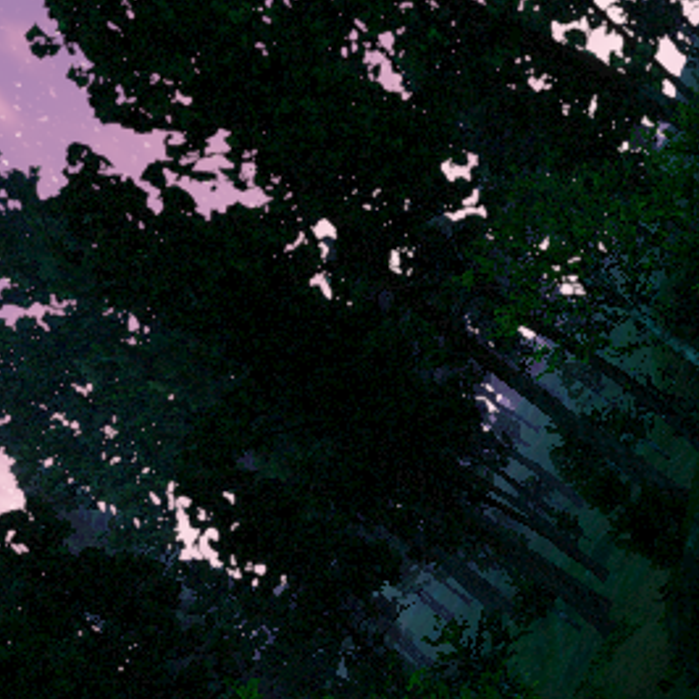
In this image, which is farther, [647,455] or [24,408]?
[24,408]

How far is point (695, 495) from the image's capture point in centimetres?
2251

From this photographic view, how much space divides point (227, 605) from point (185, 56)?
1812 inches

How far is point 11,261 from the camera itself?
85.9m

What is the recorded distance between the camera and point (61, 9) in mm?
44626

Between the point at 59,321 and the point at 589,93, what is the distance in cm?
5534

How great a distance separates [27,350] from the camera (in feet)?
278

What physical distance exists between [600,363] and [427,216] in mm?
15104

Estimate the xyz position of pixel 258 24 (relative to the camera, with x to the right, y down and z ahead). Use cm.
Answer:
(-351, -1428, 4023)

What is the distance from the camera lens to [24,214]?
87340 millimetres

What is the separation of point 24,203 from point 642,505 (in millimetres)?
75895

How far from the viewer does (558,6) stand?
57.5 metres

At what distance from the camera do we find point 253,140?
45.1m

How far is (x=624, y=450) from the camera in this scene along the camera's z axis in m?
37.8

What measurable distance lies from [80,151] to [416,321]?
64.6 ft

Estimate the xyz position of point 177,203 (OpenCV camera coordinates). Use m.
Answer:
(-8.52, -7.58, 48.52)

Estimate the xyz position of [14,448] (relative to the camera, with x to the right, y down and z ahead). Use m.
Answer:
(-29.29, 9.40, 84.81)

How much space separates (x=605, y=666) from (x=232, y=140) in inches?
1137

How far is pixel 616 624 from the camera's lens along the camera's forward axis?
3672cm
